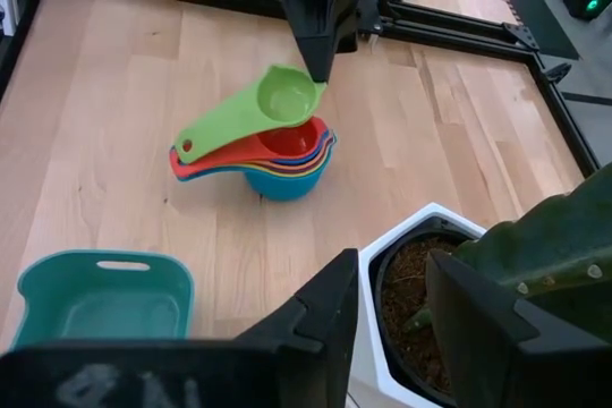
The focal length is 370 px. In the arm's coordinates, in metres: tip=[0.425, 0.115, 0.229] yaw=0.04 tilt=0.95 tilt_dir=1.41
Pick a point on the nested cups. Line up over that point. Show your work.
Nested cups: pixel (275, 159)
Spot straight below the gripper: (293, 371)
Gap right in the picture ≈ -0.040 m
Gap up in the picture ≈ 0.161 m
Picture right, in the arm's axes = (cos(yaw), sin(yaw)) = (cos(0.04), sin(0.04)) = (0.999, 0.040)
Picture up, in the arm's axes = (-sin(yaw), cos(yaw)) = (-0.040, 0.999)
Move = gap right × picture right + gap up × picture up = -0.040 × (0.999, 0.040) + 0.161 × (-0.040, 0.999) = (-0.046, 0.159) m
New position = tip + move = (0.425, 0.115) + (-0.046, 0.159) = (0.379, 0.274) m
Length of the move = √((-0.046)² + 0.159²) = 0.166 m
Already lined up (within 0.02 m)? 0.166 ≥ 0.02, so no
